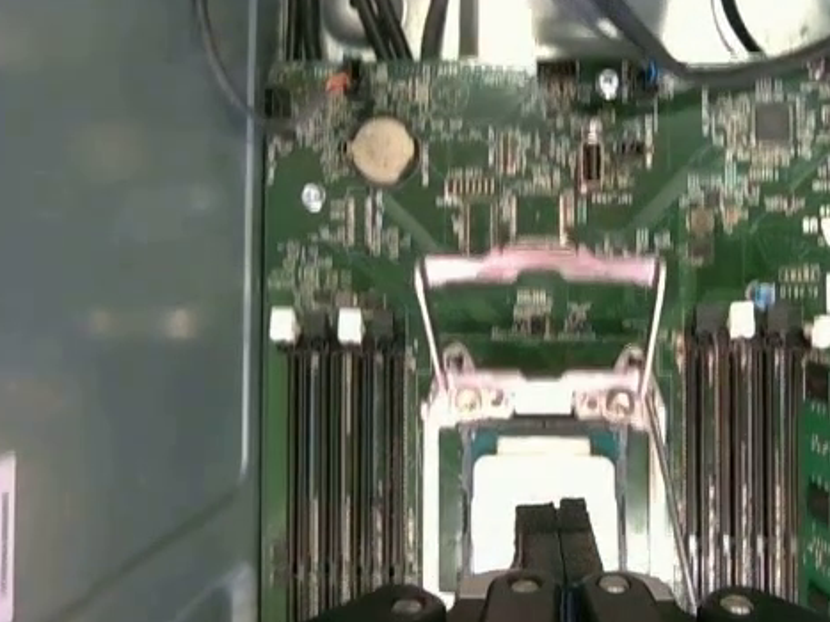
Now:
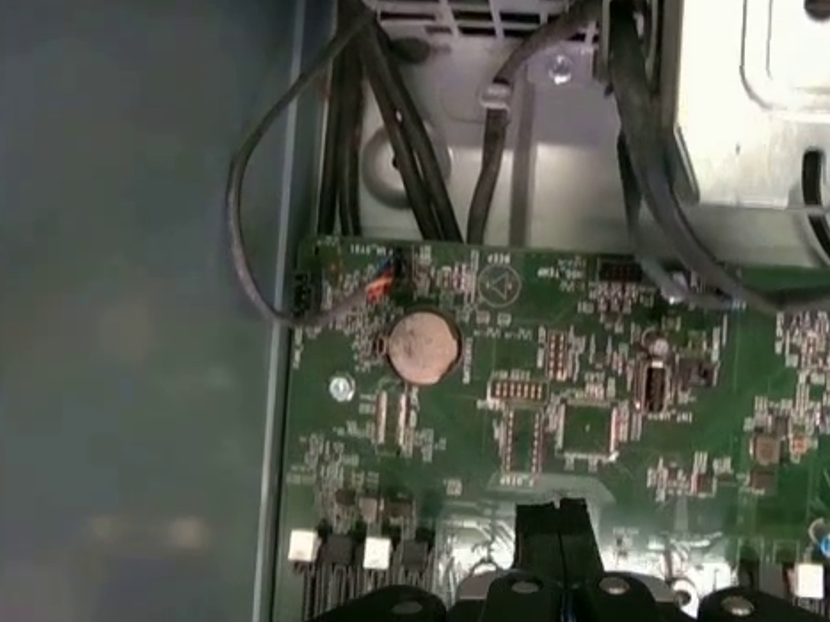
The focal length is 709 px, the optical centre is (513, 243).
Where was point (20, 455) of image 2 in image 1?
[19, 94]
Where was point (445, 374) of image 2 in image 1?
[405, 173]
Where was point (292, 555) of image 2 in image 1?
[274, 337]
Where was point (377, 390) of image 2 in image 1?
[345, 196]
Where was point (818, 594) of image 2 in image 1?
[750, 331]
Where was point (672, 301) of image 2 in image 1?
[607, 96]
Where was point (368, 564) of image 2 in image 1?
[343, 337]
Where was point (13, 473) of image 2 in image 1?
[13, 106]
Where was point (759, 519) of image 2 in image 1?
[700, 287]
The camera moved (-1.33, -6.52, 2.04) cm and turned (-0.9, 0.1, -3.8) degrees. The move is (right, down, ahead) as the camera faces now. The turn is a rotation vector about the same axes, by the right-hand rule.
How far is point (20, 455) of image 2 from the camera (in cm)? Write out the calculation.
In image 1: (19, 94)
Lens distortion: small
Without the rotation = (19, 94) rotated by (0.9, -0.1, 3.8) degrees = (27, 49)
Parallax in y = 49 - 455 = -406 px
Pixels from centre = 49 - 243 = -194 px
Depth = (focal length · move down - pixels from centre · move ahead) / parallax = (709 · (-6.52) - (-194) · 2.04) / (-406) = (-4622.68 - (-395.76)) / (-406) = -4226.92 / (-406) = 10.4 cm
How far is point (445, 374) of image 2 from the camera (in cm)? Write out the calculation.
In image 1: (405, 173)
Lens distortion: small
Without the rotation = (405, 173) rotated by (0.9, -0.1, 3.8) degrees = (409, 155)
Parallax in y = 155 - 374 = -219 px
Pixels from centre = 155 - 243 = -88 px
Depth = (focal length · move down - pixels from centre · move ahead) / parallax = (709 · (-6.52) - (-88) · 2.04) / (-219) = (-4622.68 - (-179.52)) / (-219) = -4443.16 / (-219) = 20.3 cm
